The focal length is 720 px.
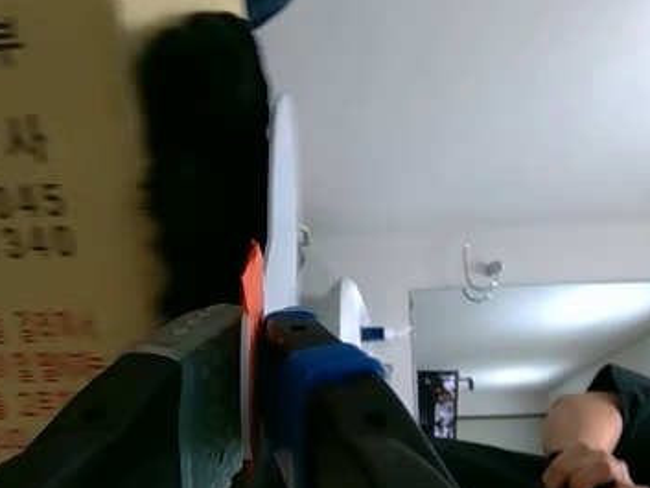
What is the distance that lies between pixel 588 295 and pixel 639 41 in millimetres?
1168

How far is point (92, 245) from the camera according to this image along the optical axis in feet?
0.429

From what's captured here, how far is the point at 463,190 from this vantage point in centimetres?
228.4

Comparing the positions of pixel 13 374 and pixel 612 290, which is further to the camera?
pixel 612 290

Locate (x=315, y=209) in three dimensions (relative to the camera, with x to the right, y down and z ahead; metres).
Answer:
(-0.031, -0.112, 2.435)

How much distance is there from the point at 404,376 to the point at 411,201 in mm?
624

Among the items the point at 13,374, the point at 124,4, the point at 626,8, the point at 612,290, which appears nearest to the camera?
the point at 124,4

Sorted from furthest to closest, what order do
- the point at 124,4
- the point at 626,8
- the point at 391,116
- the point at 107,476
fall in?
1. the point at 391,116
2. the point at 626,8
3. the point at 124,4
4. the point at 107,476

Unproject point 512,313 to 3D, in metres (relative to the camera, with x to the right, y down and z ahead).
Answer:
(0.692, 0.261, 2.651)

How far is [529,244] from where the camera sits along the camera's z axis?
254.4 centimetres

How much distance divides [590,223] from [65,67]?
8.420 ft

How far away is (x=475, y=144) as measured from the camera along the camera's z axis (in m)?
2.015

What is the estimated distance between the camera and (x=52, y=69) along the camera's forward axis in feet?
0.392

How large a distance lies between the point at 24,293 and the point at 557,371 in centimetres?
304.4

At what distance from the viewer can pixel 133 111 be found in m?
0.122

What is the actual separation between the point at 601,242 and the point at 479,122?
2.877 ft

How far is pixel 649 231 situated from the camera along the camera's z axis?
8.141ft

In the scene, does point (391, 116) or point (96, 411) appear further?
point (391, 116)

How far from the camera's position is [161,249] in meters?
0.129

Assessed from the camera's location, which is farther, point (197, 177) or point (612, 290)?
point (612, 290)

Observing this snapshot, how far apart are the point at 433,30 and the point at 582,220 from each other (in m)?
1.179

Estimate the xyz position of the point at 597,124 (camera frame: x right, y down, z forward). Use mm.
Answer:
(702, -306, 1891)

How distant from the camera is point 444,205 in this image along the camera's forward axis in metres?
2.399
